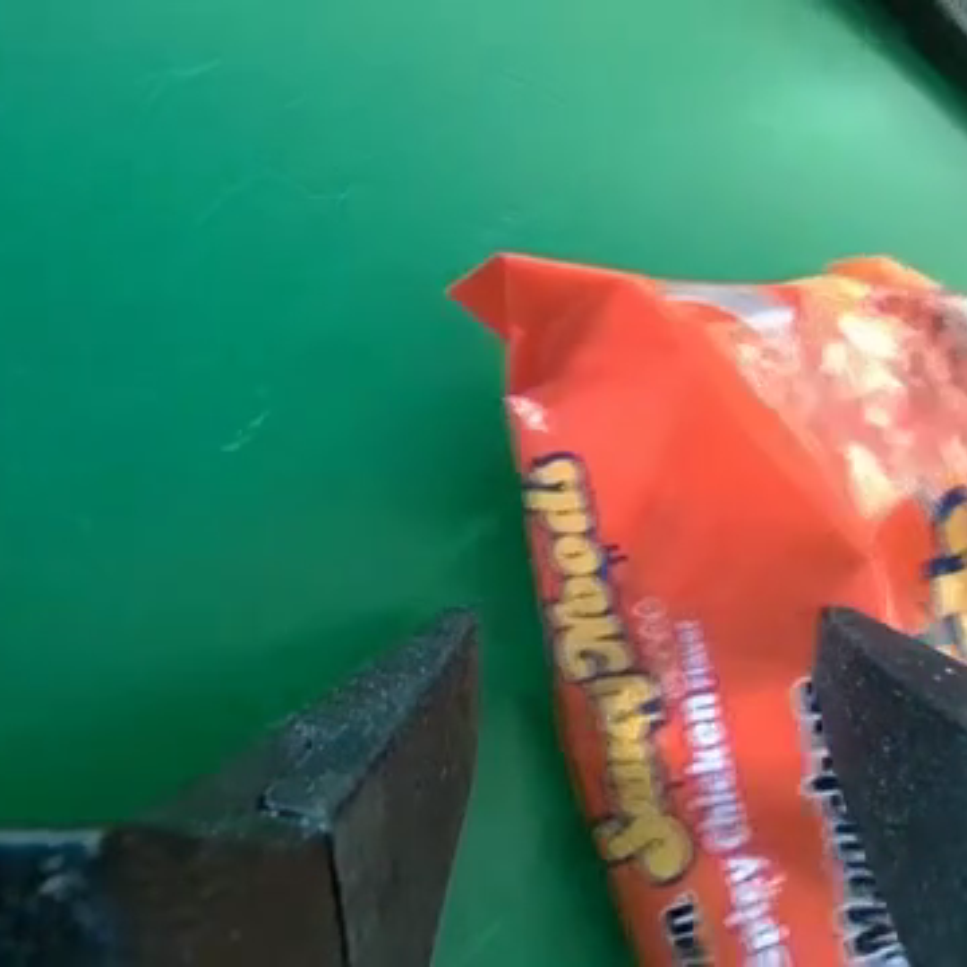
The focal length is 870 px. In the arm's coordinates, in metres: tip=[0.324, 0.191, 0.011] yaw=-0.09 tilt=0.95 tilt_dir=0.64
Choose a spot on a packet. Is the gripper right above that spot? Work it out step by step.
Packet: pixel (780, 646)
Where the gripper would land: (652, 643)
Error right in the image ~ 0.011 m
Error up in the image ~ 0.000 m
Image right, in the arm's axes = (cos(yaw), sin(yaw)) = (cos(-0.09), sin(-0.09)) = (0.996, -0.090)
Image up, in the arm's axes = (-sin(yaw), cos(yaw)) = (0.090, 0.996)
Move = error right * image right + error up * image up = 0.011 * (0.996, -0.090) + 0.000 * (0.090, 0.996) = (0.011, -0.001) m
Target = tip + move = (0.324, 0.191) + (0.011, -0.001) = (0.335, 0.190) m
Distance to move = sqrt(0.011**2 + (-0.001)**2) = 0.011 m
Lined up (within 0.02 m)? 0.011 < 0.02, so yes
